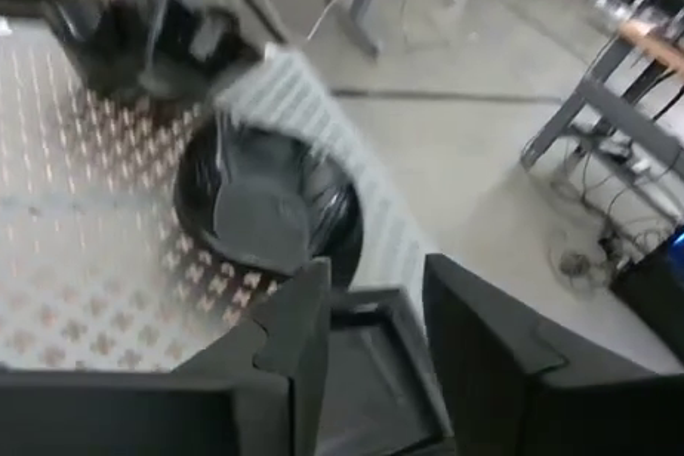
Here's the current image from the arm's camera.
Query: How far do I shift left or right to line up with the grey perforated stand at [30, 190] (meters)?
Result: 0.137 m left
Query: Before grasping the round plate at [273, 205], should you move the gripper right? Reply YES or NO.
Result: NO
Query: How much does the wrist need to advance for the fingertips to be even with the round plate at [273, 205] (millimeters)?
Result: 105 mm
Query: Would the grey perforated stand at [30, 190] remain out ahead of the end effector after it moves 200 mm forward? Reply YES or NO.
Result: NO
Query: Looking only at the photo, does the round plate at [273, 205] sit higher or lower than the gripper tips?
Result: higher
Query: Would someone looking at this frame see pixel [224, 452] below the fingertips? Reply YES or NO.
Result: YES
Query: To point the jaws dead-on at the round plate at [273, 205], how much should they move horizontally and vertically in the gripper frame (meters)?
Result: 0.035 m left / 0.026 m down
